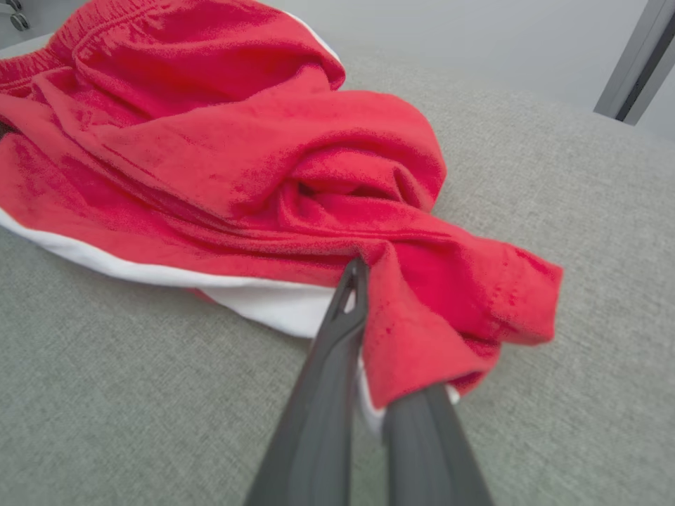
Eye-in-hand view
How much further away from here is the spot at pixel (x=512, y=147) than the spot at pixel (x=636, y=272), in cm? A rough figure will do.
7
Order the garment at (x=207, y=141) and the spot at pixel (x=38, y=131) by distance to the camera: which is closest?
garment at (x=207, y=141)
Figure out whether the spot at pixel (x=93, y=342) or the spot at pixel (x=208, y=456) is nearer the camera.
spot at pixel (x=208, y=456)
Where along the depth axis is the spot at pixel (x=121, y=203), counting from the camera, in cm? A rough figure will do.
16
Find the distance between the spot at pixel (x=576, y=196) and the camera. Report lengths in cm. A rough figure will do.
18
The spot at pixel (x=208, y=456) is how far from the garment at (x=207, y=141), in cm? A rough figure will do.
11
